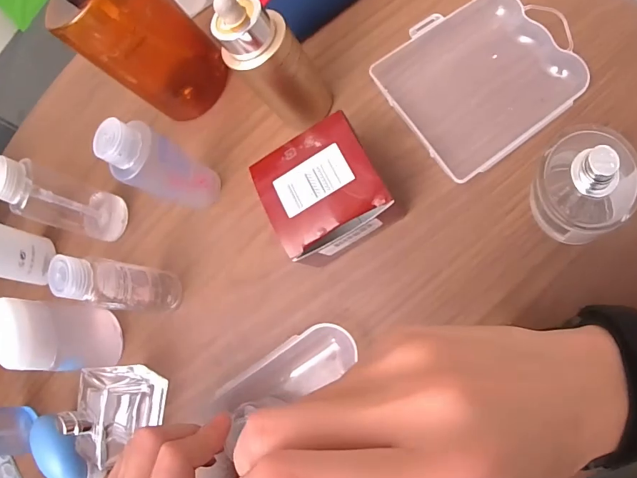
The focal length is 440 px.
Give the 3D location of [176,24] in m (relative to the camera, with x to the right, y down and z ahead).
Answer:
(-0.100, -0.133, 0.252)

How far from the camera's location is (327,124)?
0.758 ft

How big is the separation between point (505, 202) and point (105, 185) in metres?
0.314

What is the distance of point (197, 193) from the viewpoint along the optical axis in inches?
12.16

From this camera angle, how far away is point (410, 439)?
0.096 metres

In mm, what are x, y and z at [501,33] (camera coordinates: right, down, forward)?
(115, -133, 244)

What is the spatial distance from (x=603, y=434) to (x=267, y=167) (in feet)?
0.666

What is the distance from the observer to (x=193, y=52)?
287 mm

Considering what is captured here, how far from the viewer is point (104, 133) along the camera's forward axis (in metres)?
0.214

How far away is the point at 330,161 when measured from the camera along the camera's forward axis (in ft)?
0.732

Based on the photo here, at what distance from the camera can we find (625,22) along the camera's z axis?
217 millimetres

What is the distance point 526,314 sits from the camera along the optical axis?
0.726ft

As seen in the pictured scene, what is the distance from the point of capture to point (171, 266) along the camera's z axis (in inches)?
12.17

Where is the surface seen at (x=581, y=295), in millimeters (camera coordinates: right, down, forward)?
(143, 36, 212)
